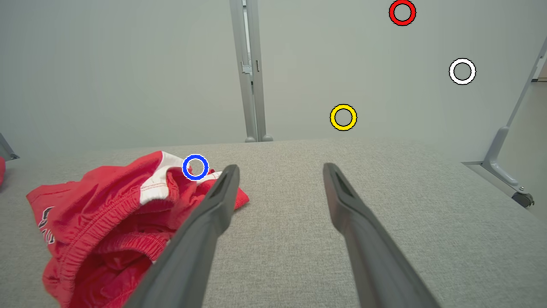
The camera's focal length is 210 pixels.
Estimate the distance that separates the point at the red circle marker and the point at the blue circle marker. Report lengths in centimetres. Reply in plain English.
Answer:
Straight line: 73.4 centimeters.
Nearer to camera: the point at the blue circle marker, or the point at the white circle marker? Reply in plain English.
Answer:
The closer one is the point at the blue circle marker.
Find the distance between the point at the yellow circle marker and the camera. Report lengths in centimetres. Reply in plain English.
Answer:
Somewhere near 78.0 centimeters.
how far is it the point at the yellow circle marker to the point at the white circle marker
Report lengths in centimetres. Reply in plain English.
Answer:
Somewhere around 42.8 centimeters.
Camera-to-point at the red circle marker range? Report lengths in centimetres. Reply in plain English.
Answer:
Close to 61.6 centimeters.
